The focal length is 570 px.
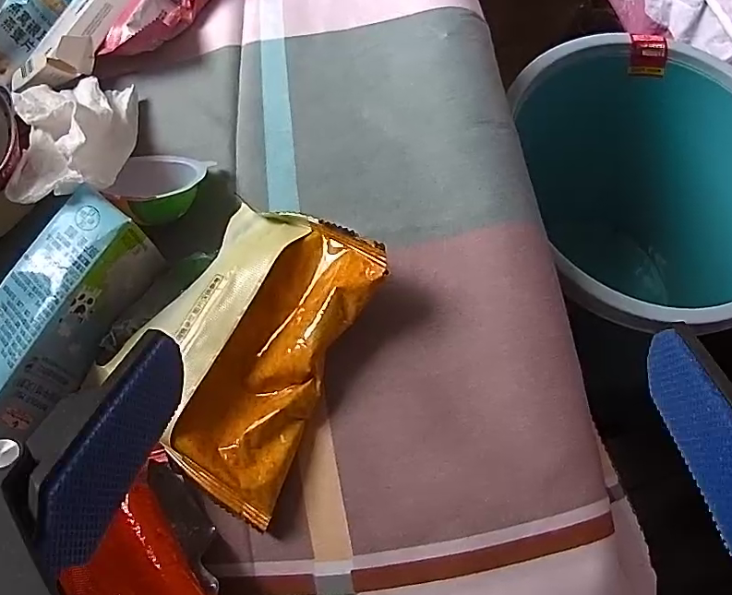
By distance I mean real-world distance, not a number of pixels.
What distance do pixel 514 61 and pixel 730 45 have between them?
0.550 meters

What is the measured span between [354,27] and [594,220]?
342 mm

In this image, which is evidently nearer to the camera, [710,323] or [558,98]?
[710,323]

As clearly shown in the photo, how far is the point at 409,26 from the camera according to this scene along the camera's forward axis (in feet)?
1.025

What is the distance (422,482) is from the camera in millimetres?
218

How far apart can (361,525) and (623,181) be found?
0.409 metres

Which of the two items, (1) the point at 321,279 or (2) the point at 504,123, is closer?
(1) the point at 321,279

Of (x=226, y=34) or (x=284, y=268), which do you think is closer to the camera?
(x=284, y=268)

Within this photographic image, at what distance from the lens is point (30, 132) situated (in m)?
0.252

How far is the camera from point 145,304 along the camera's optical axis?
0.830 feet

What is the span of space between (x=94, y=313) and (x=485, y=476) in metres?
0.175

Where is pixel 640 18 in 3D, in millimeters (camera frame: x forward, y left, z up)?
(576, -338, 331)

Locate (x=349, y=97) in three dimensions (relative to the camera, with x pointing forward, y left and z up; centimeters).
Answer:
(29.6, 1.0, 10.8)

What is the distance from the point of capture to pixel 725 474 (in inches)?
2.95

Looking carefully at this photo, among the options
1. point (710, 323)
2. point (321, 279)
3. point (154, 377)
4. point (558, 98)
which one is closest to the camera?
point (154, 377)

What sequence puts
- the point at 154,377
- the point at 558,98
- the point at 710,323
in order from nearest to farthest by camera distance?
the point at 154,377, the point at 710,323, the point at 558,98

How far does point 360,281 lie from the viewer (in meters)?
0.225

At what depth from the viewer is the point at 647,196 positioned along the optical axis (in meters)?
0.484

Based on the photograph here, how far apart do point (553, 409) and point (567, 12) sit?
101.2 centimetres

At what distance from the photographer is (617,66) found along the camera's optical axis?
0.376 meters

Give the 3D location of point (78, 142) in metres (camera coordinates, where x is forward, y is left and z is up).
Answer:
(0.244, 0.141, 0.068)

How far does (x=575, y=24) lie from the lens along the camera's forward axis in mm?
954

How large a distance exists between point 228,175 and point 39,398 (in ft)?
0.487
